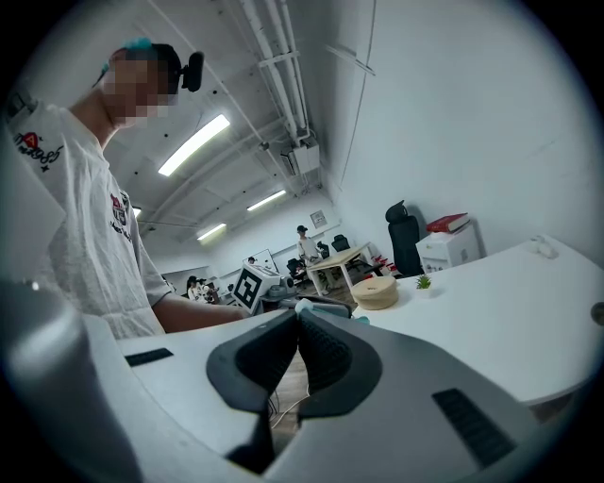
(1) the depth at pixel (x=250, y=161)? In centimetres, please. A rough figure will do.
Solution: About 315 cm from the camera.
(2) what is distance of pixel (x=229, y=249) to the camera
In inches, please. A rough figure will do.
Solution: I'd say 230 in.
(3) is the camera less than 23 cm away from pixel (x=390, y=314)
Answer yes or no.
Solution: no
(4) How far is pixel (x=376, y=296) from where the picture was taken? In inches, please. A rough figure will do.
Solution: I'd estimate 20 in.
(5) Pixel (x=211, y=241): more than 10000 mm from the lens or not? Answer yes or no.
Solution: no
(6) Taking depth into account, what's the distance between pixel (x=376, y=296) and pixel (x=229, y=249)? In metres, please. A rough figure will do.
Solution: I'd say 6.31 m.
